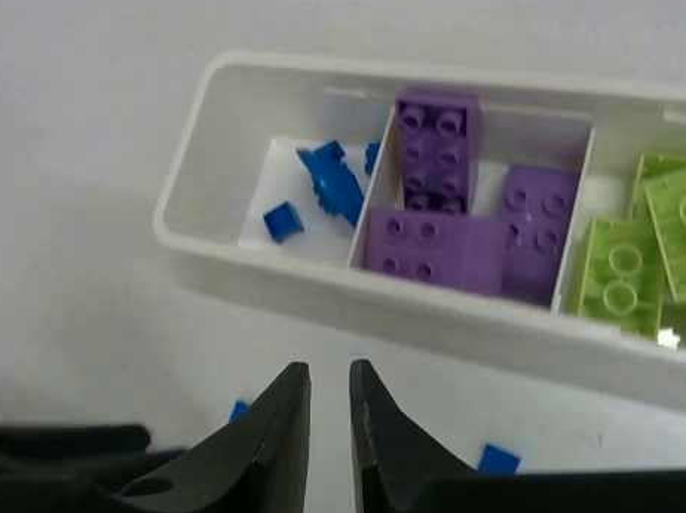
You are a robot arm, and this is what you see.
Q: Would the tray at 318,272 remain out ahead of the end effector after it moves 40mm forward? Answer yes or no.
A: yes
Q: In which direction and by how much should the end effector translate sideways to align with the tray at 318,272?
A: Best guess: 7mm left.
